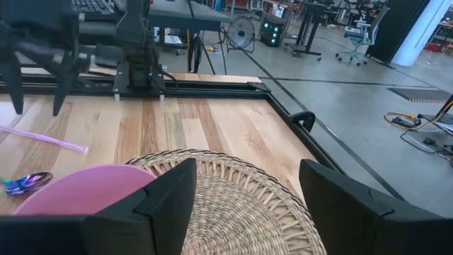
If this image were split down the middle into two tiles, which tile would lack the pink straw, right or left?
right
Would taping a card over the left half of the image leave the pink straw mostly uncovered?
no
